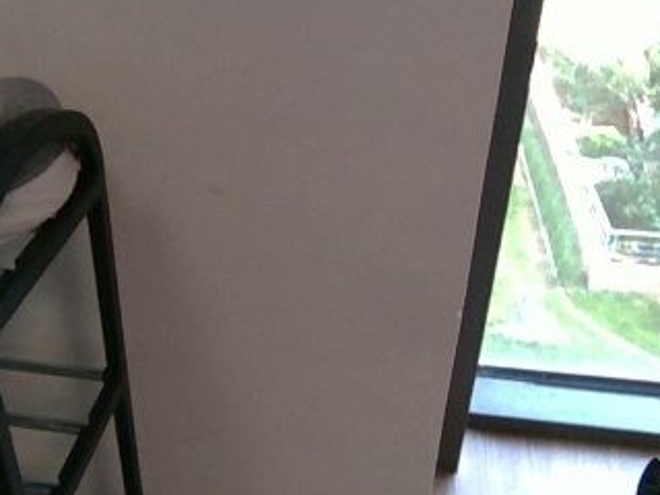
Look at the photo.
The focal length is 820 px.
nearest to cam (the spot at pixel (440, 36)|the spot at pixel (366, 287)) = The spot at pixel (440, 36)
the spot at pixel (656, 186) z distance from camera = 99.4 centimetres
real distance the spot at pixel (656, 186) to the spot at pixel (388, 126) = 56.8 centimetres
